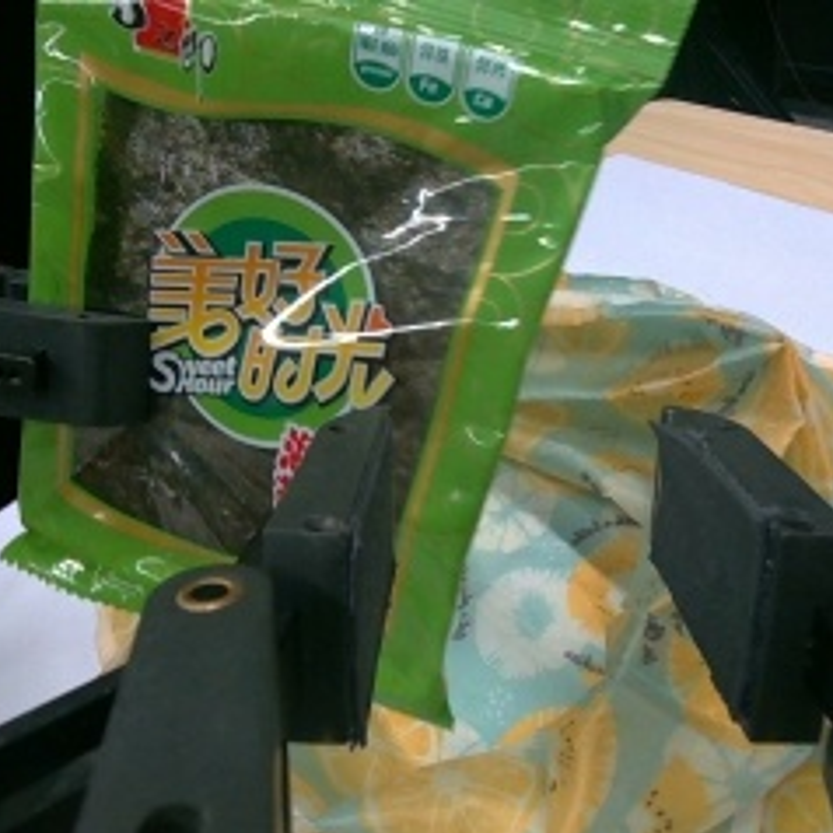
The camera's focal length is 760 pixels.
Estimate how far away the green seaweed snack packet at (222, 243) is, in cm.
15.4
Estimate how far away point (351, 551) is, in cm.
7.3
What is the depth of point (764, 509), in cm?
6.9
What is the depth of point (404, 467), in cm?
14.9
